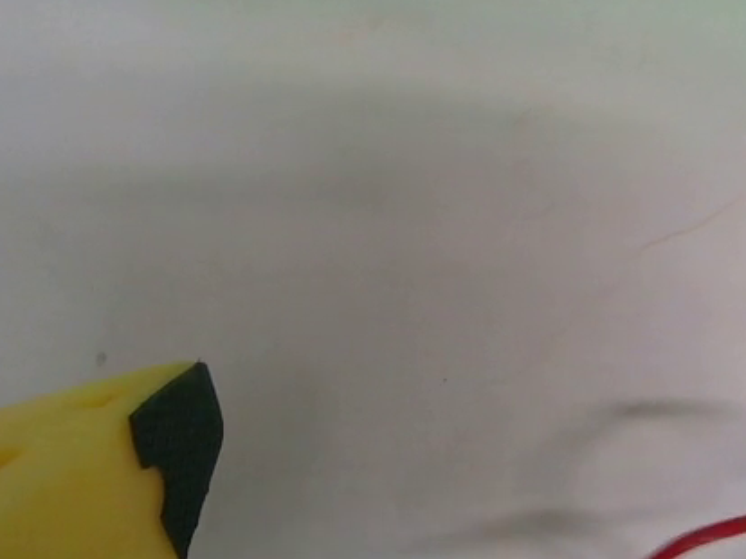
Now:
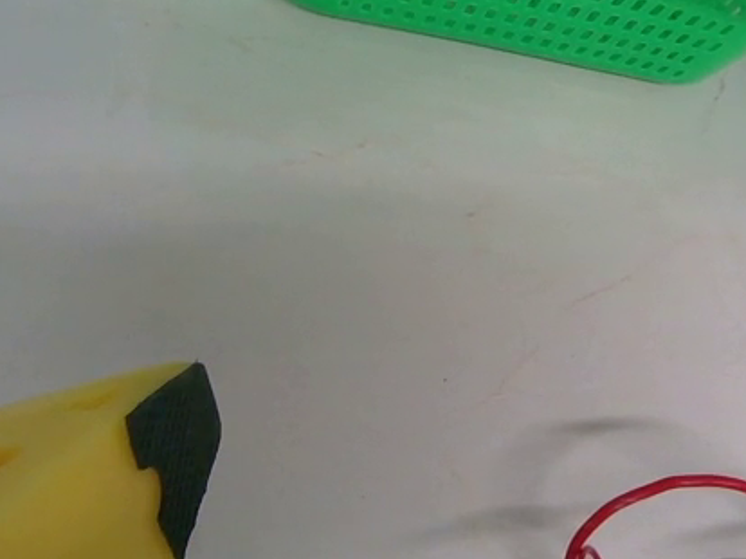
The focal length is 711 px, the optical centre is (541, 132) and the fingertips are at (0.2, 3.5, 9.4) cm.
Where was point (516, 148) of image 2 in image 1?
[579, 39]
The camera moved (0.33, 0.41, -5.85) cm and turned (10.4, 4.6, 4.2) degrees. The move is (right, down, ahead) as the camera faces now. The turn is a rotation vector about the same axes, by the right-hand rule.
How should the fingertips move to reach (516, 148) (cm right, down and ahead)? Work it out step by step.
Match in image 1: (579, 39)
Lens distortion: small
With the camera's turn undone = (579, 39) rotated by (-10.4, -4.6, -4.2) degrees = (520, 168)
Disparity in y = 168 - 148 = 20 px
Pixels from centre = 168 - 132 = 36 px
Depth = (focal length * move down - pixels from centre * move ahead) / disparity = (711 * 0.41 - 36 * (-5.85)) / 20 = (291.51 - (-210.6)) / 20 = 502.11 / 20 = 25.1 cm
Right of the camera = (x - centre x) * depth / focal length = (516 - 541) * 25.1 / 711 = -0.9 cm
Down from the camera = (y - centre y) * depth / focal length = (148 - 132) * 25.1 / 711 = 0.6 cm
Offset = (right, down, depth) - fingertips = (-0.9, 0.6, 25.1) - (0.2, 3.5, 9.4) = (-1.1, -2.9, 15.7) cm
Is that point where the fingertips would close? no
